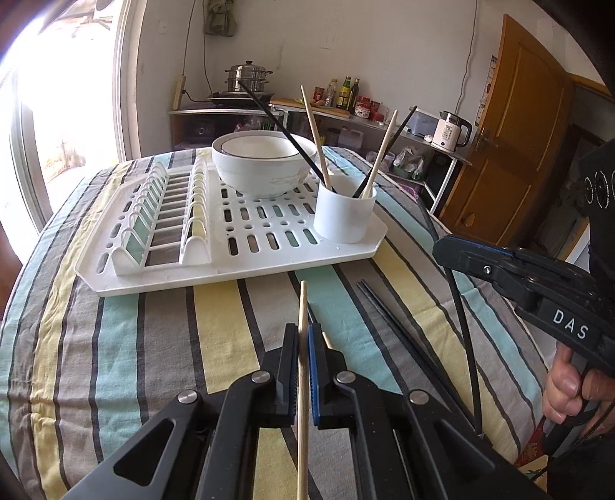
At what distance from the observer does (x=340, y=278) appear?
0.253 m

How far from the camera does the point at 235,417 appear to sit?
59 millimetres

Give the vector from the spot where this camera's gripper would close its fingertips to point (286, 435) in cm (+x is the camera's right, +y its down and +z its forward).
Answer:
(-1.2, 8.2, 0.6)

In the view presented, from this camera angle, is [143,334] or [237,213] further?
[237,213]

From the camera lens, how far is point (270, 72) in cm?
106.4

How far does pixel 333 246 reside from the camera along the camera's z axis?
271 mm

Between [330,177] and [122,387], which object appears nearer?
[122,387]

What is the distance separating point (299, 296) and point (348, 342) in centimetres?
6.4

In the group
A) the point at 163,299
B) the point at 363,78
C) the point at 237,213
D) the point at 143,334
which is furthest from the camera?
the point at 363,78

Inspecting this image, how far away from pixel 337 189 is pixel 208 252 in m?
0.170

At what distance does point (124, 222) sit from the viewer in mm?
250

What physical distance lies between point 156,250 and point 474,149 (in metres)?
1.637

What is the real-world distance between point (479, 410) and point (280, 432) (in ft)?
0.613

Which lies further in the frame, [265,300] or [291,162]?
[291,162]

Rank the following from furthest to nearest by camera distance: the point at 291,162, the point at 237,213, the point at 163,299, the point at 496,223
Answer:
the point at 496,223, the point at 237,213, the point at 291,162, the point at 163,299

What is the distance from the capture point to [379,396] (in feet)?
0.222

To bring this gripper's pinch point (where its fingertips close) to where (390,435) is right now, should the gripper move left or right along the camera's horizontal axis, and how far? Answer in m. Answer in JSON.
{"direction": "right", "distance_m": 0.024}

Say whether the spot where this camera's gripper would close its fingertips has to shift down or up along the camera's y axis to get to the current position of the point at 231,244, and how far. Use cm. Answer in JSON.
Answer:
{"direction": "up", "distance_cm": 6.3}

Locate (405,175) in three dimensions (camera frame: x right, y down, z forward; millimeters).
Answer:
(711, -662, 1464)

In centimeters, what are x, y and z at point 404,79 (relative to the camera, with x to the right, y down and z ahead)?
(68.0, -130.0, 111.4)

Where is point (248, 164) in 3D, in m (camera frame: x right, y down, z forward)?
(-0.068, -0.127, 0.261)

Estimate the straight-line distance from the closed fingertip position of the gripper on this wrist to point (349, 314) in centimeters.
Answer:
10.1

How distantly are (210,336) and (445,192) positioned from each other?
5.278ft

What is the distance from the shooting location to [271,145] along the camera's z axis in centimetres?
34.5

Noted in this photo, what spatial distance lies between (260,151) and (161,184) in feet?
0.574

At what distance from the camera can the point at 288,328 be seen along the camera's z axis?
115 millimetres

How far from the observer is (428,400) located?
62 mm
